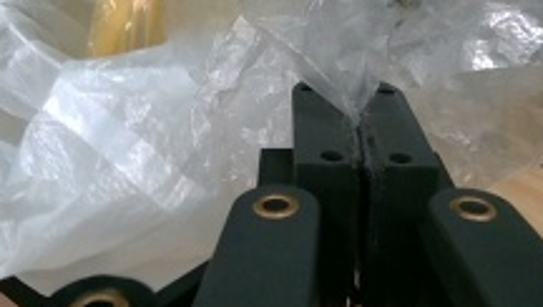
- How far off is the spot at (x=312, y=13) from whoever took this picture (cm)? Just the number.
= 11.4
- Give the depth of the spot at (x=378, y=260) relative to the camera. (in cm) Just the number.
= 8.2
- Depth to the spot at (x=247, y=66), please. (in cm) Just the number.
= 13.1
- depth from camera for the spot at (x=328, y=187)
(in cm) Just the number.
= 8.1
- Tell me the distance from the viewpoint to the spot at (x=38, y=26). (in cm) Just the number.
= 23.5
- Compute the depth of the spot at (x=250, y=225) in camera coordinates. (in cm) Just the number.
= 7.1
- Say the depth of the spot at (x=94, y=86). (in cm) Just the number.
= 17.7
